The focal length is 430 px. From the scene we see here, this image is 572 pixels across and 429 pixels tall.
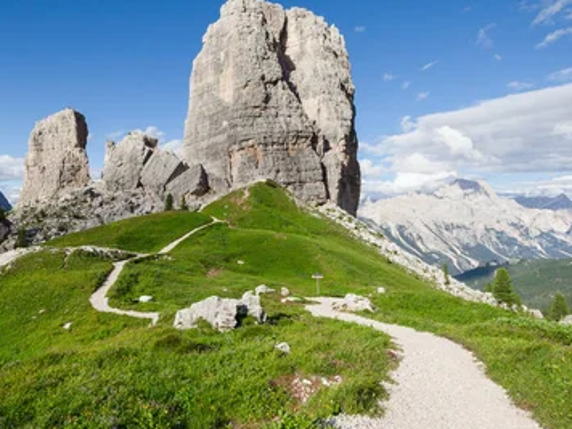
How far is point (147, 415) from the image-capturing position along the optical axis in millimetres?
13050

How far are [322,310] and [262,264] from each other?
29392 mm

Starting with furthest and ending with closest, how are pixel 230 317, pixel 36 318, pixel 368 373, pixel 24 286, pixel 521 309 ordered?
pixel 521 309, pixel 24 286, pixel 36 318, pixel 230 317, pixel 368 373

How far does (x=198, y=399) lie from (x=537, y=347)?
15.7 metres

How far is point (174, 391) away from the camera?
1558cm

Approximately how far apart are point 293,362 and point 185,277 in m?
32.6

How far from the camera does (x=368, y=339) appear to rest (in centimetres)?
2375

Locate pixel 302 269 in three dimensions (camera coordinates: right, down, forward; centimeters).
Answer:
(201, 811, 6420)

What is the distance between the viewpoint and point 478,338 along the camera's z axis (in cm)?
2592

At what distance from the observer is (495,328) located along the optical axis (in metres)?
27.6

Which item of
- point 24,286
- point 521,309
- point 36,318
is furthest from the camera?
point 521,309

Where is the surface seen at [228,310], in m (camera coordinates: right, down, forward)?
(-3.68, 5.98, 26.47)

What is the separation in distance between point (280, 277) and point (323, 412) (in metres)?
44.3

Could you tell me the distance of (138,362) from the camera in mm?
18549

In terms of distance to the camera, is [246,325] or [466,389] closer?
[466,389]

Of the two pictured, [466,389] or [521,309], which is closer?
[466,389]

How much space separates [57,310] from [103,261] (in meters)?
20.2

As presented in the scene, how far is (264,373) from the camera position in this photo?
17783 mm

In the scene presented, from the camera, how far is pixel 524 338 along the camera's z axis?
25.6 meters

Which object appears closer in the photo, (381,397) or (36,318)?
(381,397)

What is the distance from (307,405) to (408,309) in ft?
82.8

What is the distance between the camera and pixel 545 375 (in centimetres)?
1860

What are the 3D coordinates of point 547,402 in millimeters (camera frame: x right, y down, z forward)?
(8833, 6468, 16578)
